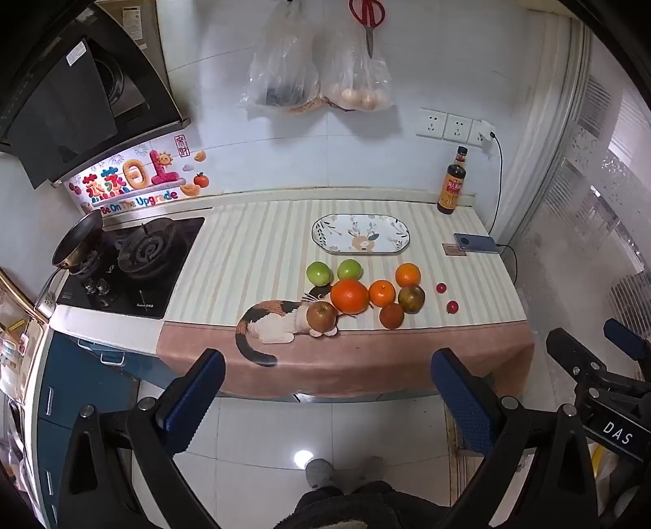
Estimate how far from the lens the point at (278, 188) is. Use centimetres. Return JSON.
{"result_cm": 79.0}
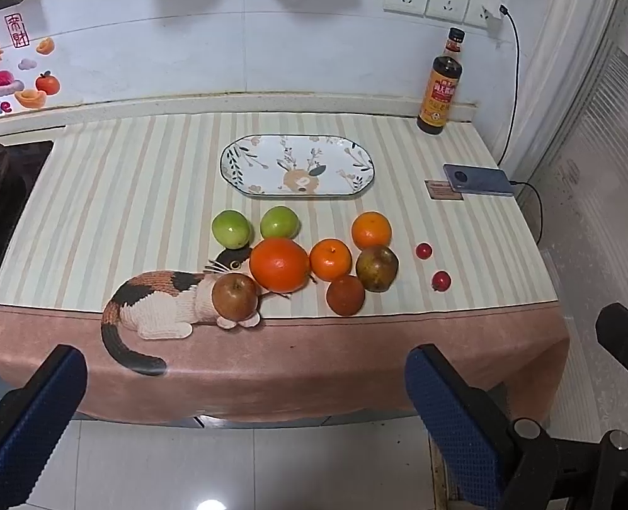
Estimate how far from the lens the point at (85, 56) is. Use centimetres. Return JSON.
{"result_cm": 59.6}
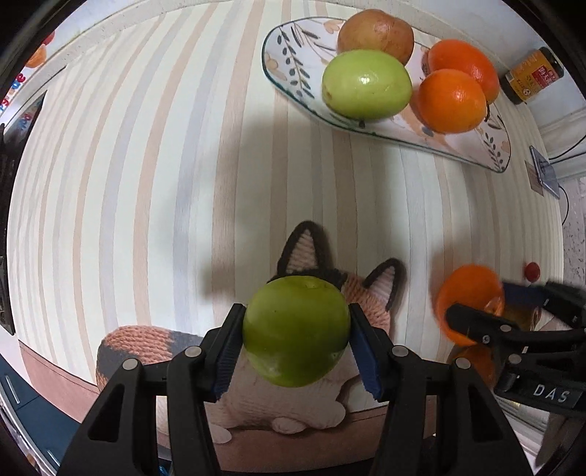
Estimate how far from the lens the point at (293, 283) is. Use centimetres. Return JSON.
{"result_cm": 9.9}
